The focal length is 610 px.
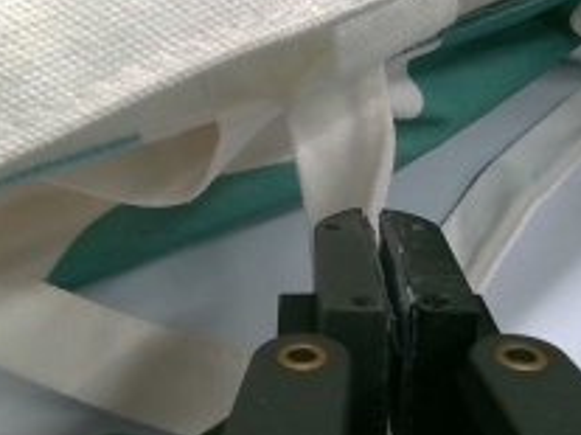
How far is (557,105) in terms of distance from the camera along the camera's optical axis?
0.251 m

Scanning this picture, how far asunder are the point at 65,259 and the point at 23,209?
17 mm

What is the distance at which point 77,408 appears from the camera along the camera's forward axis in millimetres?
138

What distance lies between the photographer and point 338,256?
9.7 centimetres

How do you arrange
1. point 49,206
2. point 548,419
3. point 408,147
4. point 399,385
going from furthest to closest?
point 408,147, point 49,206, point 399,385, point 548,419

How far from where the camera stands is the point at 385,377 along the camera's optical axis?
81 mm

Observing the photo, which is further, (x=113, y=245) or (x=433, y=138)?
(x=433, y=138)

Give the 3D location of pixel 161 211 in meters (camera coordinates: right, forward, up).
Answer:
(-0.038, 0.180, 0.001)

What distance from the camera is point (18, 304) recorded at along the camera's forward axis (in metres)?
0.153

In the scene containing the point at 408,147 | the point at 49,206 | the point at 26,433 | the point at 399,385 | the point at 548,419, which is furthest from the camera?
the point at 408,147

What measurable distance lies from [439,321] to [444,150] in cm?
15.7

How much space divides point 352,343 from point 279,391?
0.058 ft

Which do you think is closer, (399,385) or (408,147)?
(399,385)

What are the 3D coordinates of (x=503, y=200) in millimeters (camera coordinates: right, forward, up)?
(73, 206, 6)

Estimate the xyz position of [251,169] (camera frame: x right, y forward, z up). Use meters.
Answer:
(-0.012, 0.185, 0.014)

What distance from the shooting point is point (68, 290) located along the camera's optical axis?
0.171 metres

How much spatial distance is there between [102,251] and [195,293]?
0.028 meters

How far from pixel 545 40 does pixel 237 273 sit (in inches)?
6.91

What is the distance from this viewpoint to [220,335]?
0.164 meters

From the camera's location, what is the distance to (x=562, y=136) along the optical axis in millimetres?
233

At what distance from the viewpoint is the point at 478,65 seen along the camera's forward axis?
0.782 ft

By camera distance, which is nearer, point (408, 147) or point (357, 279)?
point (357, 279)

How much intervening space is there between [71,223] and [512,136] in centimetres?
16.2
